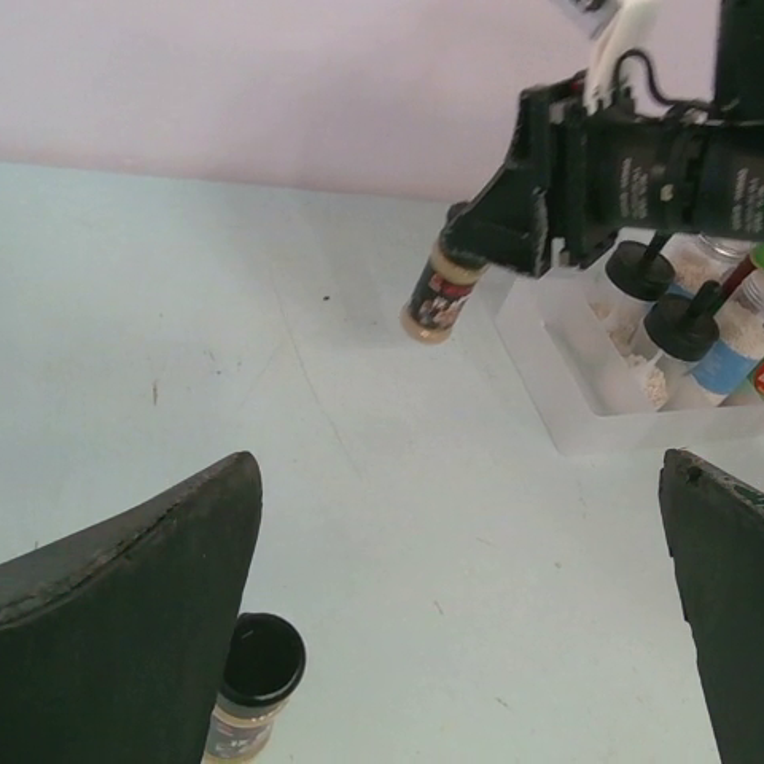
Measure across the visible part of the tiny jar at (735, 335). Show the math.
Actual size ≈ 5.5 cm
Edges: (716, 318), (760, 358)
Size in pixels = sqrt((760 - 716)^2 + (358 - 318)^2) = 59 px
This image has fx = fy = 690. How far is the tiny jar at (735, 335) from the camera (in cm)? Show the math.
Distance = focal length * actual size / size in pixels = 690 * 5.5 / 59 = 64.3 cm
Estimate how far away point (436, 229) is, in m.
0.75
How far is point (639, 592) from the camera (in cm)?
52.3
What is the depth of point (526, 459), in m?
0.57
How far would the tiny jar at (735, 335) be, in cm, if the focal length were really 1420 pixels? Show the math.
Distance = focal length * actual size / size in pixels = 1420 * 5.5 / 59 = 132.4 cm
